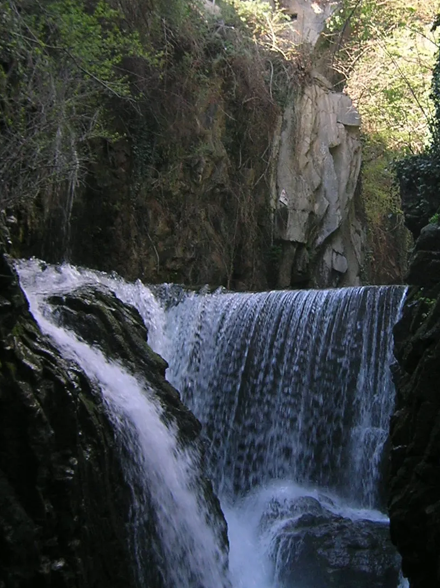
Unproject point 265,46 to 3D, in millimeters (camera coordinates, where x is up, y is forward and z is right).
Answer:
(5634, 20697, 1020)

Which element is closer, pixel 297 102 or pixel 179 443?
pixel 179 443

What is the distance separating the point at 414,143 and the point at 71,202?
1120 cm

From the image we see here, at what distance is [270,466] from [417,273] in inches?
231

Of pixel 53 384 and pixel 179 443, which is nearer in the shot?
pixel 53 384

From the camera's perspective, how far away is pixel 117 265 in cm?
1674

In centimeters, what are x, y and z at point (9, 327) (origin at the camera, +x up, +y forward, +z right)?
(-28, 828, -182)

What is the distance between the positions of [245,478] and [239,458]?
1.06ft

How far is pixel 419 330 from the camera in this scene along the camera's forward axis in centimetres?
734

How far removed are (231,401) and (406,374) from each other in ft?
21.4

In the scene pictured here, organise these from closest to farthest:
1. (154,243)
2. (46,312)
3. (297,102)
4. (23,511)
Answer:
(23,511) → (46,312) → (154,243) → (297,102)

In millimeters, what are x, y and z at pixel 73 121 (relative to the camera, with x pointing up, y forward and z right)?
(2457, 13242, -2079)

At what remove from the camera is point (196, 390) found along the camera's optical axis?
14.2m

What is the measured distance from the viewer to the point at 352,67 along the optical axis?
22471 mm

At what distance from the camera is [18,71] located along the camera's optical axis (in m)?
9.91

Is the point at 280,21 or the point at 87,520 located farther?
the point at 280,21

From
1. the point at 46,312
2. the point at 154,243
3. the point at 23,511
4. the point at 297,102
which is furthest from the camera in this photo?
the point at 297,102

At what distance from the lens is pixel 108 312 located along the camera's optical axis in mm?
10800

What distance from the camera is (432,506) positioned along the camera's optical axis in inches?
254

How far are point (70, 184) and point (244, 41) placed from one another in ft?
24.0

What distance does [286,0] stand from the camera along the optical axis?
80.6 feet

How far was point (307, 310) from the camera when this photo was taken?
45.6ft

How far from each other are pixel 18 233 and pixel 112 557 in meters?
4.30
